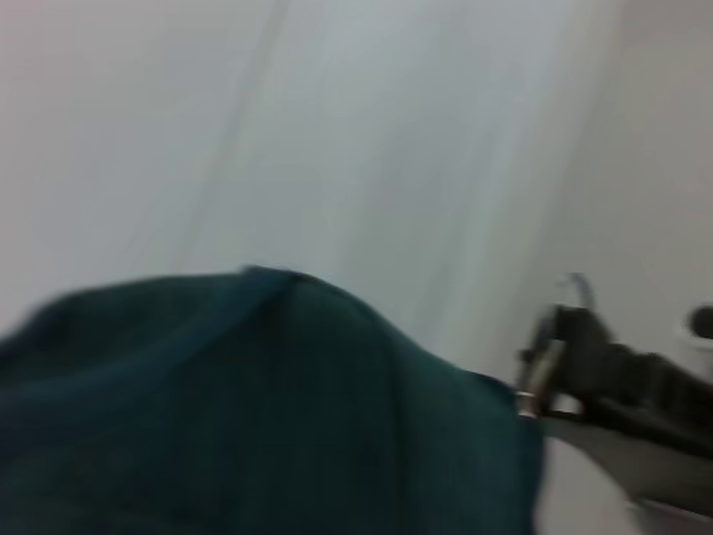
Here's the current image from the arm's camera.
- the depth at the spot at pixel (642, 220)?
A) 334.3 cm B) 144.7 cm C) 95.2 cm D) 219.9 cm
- B
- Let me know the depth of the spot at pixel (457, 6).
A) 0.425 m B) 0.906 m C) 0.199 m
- B
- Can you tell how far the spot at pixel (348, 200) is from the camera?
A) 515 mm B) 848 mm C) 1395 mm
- B
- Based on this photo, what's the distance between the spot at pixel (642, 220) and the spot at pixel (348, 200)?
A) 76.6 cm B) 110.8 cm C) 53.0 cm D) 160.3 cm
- A
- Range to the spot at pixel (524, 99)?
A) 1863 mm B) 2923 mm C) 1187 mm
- C
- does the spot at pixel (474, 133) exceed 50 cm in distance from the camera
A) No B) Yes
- B
